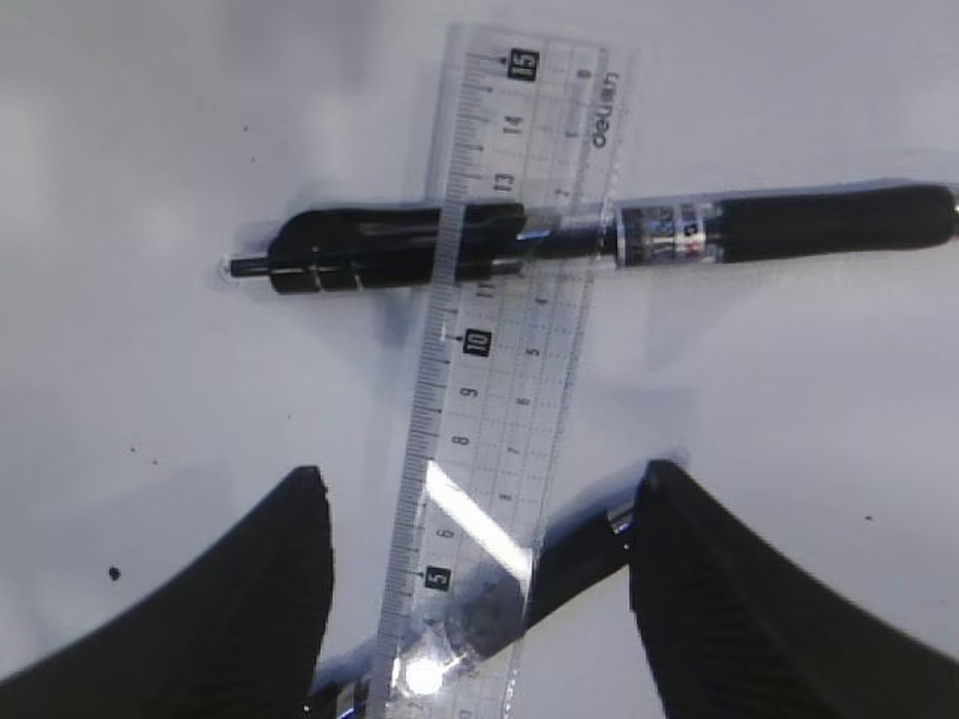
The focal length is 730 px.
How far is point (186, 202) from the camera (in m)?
0.147
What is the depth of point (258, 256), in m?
0.143
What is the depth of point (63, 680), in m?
0.064
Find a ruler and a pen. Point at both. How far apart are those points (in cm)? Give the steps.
Ruler: at (531, 120), depth ≈ 13.3 cm
Pen: at (351, 247), depth ≈ 13.8 cm
Offset in the image plane ≈ 4.0 cm
Depth offset = 13.8 - 13.3 = 0.5 cm
Total distance = sqrt(offset in the image plane^2 + depth offset^2) = sqrt(4.0^2 + 0.5^2) = 4.0 cm
